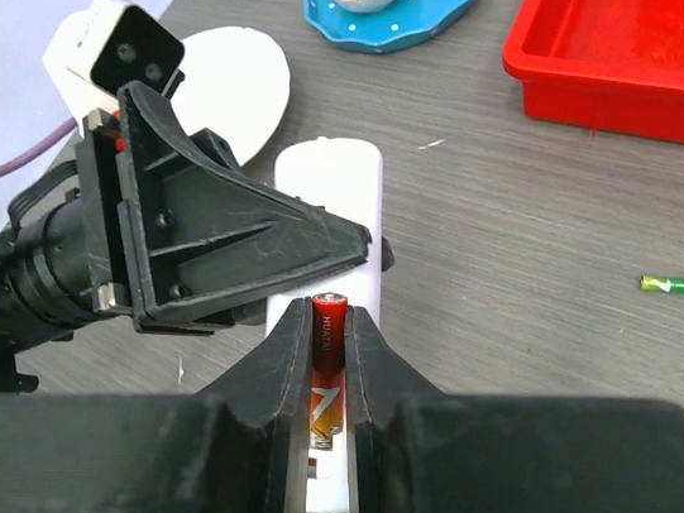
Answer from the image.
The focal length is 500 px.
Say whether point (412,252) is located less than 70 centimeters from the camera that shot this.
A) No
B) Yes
B) Yes
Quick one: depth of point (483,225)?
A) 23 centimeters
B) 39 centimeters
B) 39 centimeters
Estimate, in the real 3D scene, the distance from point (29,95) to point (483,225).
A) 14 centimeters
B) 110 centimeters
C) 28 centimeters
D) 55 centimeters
D) 55 centimeters
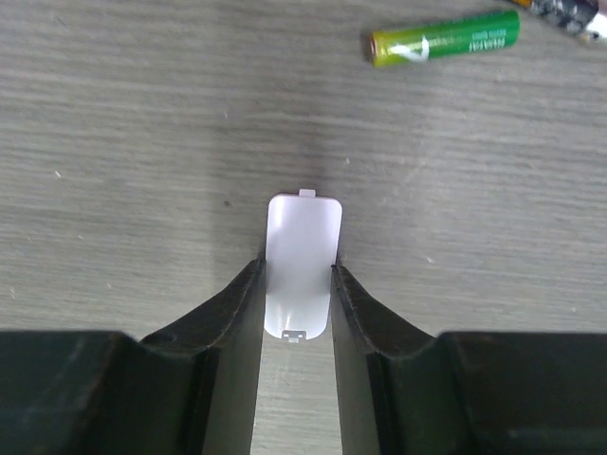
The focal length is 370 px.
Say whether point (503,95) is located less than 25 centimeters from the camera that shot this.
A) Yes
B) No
A) Yes
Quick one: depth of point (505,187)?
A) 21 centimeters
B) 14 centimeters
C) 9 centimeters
B) 14 centimeters
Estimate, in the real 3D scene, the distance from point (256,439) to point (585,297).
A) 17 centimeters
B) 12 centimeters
A) 17 centimeters
